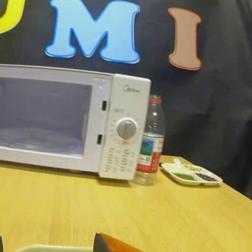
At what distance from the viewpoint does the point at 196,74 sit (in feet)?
2.910

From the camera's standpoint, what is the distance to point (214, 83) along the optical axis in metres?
0.902

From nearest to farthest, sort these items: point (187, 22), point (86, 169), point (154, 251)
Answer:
1. point (154, 251)
2. point (86, 169)
3. point (187, 22)

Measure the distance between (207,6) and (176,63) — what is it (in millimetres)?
389

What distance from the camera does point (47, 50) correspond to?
2.478 ft

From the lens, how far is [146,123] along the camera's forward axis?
50.1cm

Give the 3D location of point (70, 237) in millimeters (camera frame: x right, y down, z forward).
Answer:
(-63, 163, 263)

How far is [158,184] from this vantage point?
0.546 meters

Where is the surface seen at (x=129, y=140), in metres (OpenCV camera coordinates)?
(0.008, 0.032, 0.471)

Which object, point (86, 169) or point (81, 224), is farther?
point (86, 169)

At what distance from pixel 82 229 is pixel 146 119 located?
29.3cm

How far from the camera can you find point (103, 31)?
2.566ft

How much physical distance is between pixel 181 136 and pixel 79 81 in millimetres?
560

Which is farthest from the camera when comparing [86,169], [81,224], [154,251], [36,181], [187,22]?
[187,22]

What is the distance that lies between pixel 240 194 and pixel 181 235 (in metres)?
0.323

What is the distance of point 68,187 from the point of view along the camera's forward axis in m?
0.426

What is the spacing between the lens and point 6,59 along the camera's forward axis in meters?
0.730

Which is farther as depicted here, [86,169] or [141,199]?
[86,169]

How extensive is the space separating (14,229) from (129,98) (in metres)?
0.330

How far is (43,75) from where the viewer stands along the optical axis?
44.3 centimetres

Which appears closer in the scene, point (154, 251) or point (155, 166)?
point (154, 251)

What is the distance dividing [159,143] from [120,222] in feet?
0.762

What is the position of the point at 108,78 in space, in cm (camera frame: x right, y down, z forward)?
(-3.2, -10.9, 46.7)
